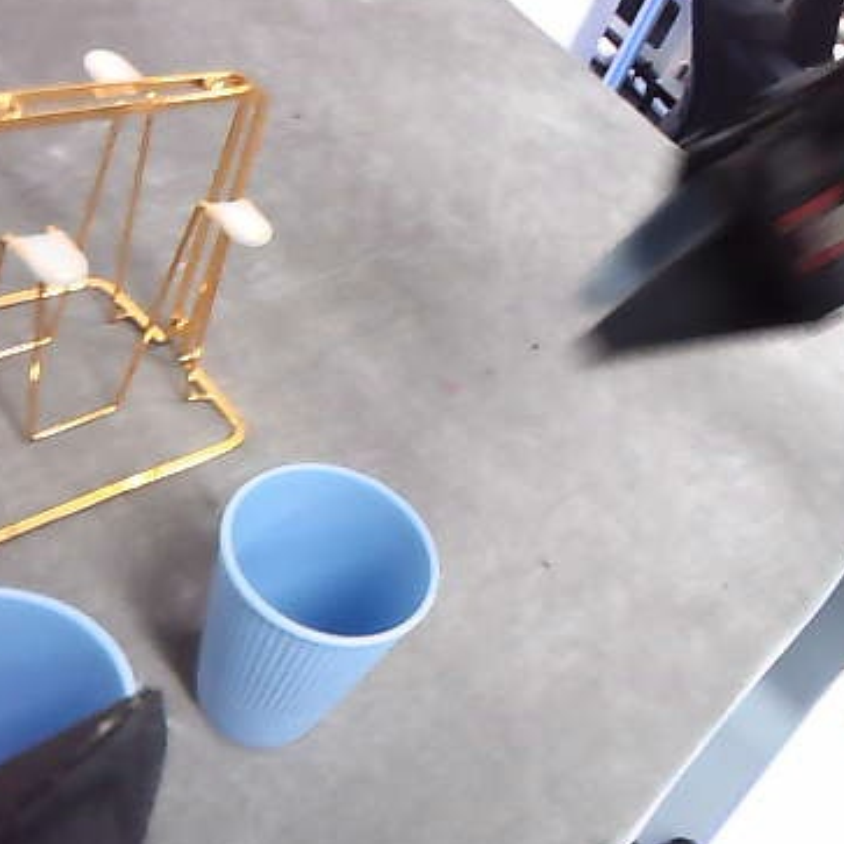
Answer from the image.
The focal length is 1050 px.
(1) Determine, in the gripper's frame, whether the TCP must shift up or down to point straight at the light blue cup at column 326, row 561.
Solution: Down
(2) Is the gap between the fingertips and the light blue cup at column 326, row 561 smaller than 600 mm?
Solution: Yes
